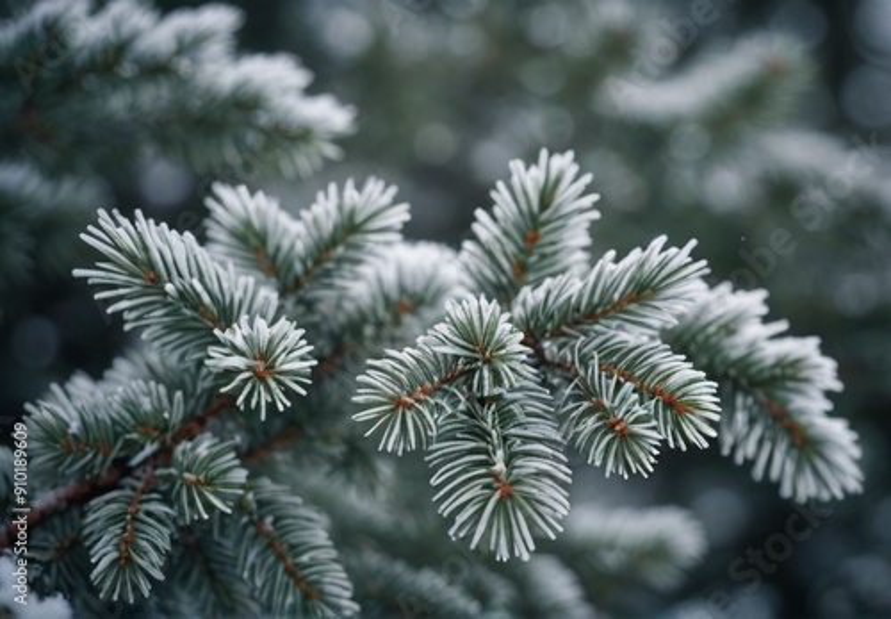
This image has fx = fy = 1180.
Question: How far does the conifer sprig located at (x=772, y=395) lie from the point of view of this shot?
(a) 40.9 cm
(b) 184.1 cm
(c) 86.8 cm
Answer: (a) 40.9 cm

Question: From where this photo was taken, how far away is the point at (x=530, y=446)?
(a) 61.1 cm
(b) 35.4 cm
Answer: (b) 35.4 cm

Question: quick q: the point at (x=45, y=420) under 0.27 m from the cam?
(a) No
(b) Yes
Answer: (a) No

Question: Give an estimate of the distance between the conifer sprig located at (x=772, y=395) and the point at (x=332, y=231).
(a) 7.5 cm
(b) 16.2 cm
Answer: (b) 16.2 cm

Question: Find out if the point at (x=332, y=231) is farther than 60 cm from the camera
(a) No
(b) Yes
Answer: (a) No

